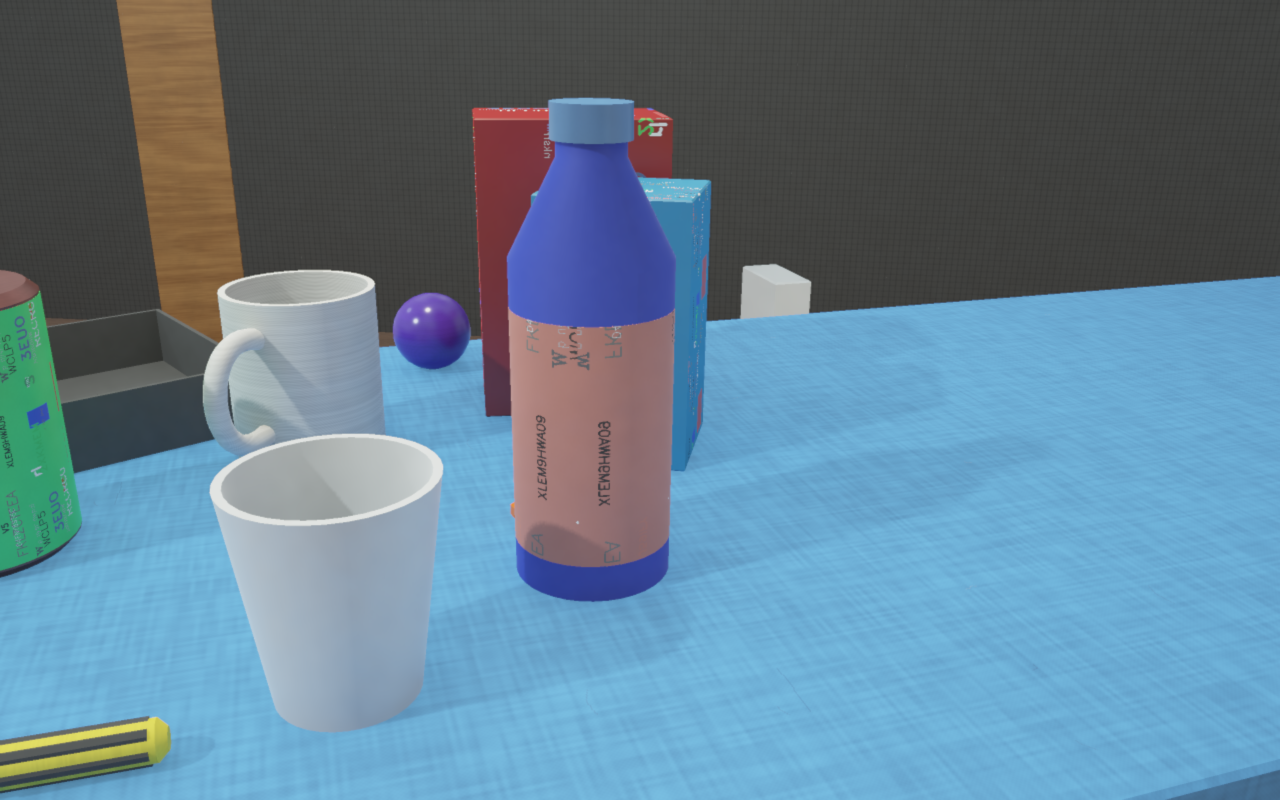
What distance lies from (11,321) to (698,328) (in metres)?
0.297

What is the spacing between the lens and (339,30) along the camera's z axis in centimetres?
373.3

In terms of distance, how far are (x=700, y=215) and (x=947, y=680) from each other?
24.7 centimetres

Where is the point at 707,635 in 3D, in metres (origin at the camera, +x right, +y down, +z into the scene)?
(0.024, 0.085, 0.381)

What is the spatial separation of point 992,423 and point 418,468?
36.3 cm

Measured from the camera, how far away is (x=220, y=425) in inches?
18.25

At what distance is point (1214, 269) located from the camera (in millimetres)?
3700

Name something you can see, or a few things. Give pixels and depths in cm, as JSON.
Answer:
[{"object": "ball", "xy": [431, 331], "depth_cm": 63.7}, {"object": "mug", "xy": [295, 360], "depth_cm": 48.8}]

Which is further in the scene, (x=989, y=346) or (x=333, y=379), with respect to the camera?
(x=989, y=346)

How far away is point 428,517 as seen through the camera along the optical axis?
1.041 feet

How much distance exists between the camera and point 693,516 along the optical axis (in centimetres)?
47.2

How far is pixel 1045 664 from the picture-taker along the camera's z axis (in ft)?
1.202

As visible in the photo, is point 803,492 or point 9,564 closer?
point 9,564

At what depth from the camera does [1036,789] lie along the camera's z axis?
0.306 meters

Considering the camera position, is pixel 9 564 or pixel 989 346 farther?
pixel 989 346

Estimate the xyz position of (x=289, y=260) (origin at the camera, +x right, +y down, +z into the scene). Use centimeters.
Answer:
(-134.7, -53.6, 404.2)

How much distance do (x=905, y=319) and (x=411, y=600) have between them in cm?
55.5

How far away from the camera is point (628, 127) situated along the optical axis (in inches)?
14.38
